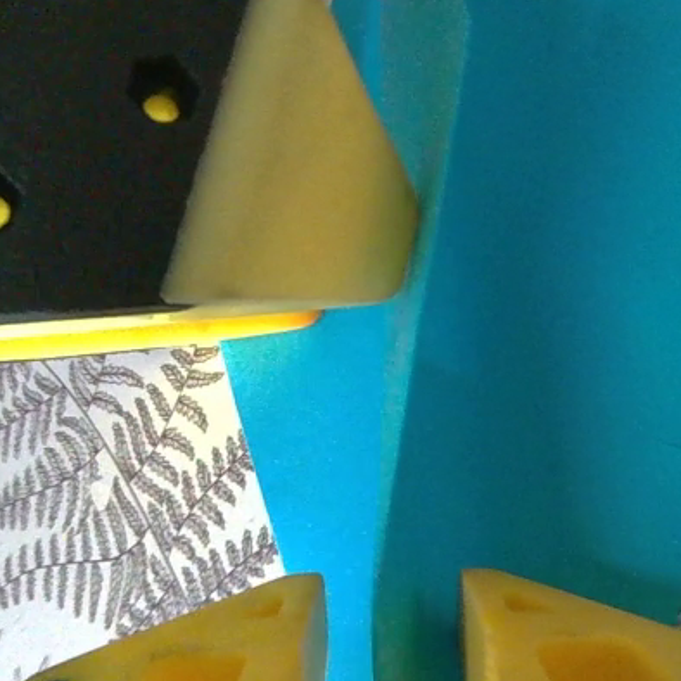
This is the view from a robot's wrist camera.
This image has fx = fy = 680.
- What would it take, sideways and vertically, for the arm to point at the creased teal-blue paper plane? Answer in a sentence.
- For a straight-on approach to the creased teal-blue paper plane, shift the end effector 1.6 cm to the right and 2.0 cm up.
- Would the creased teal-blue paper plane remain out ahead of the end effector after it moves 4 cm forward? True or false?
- false
